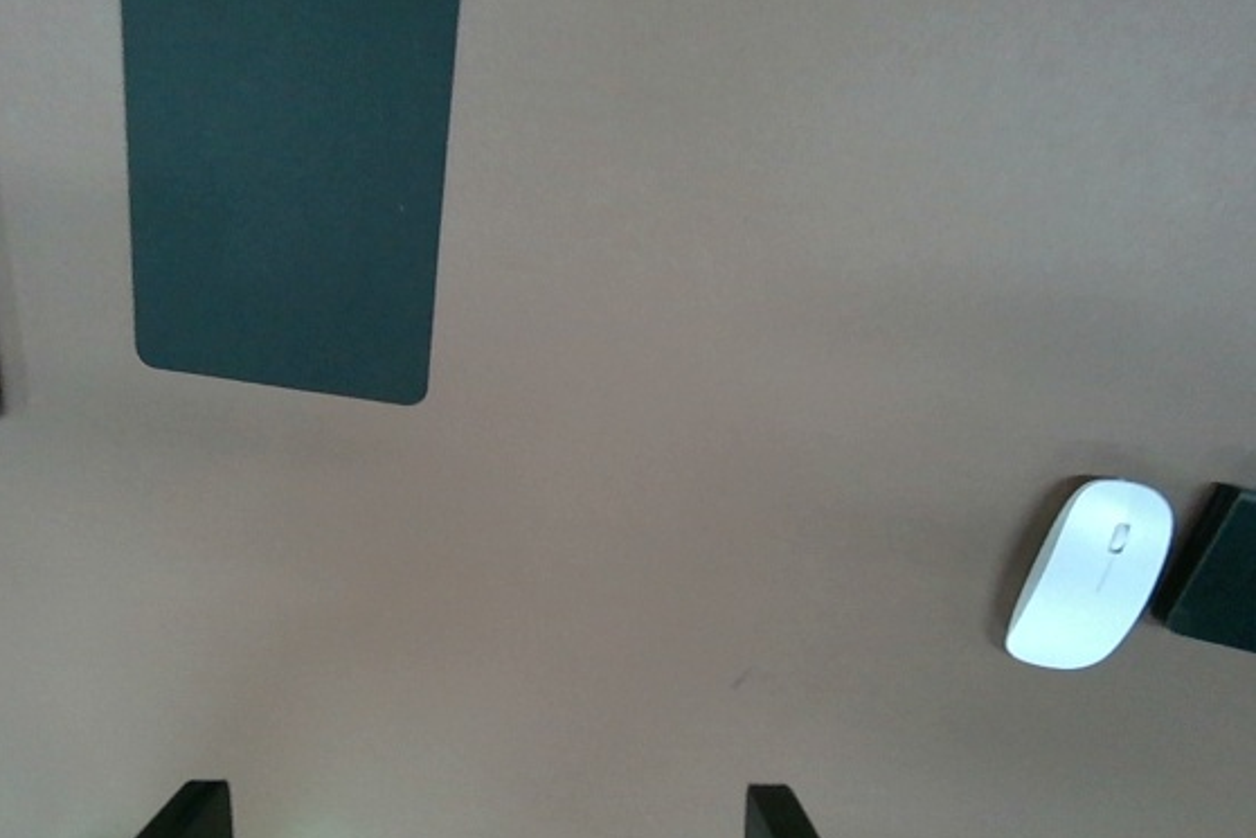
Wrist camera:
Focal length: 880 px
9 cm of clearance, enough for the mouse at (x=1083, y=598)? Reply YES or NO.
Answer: YES
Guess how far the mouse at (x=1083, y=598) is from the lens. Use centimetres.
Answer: 45.6 cm.
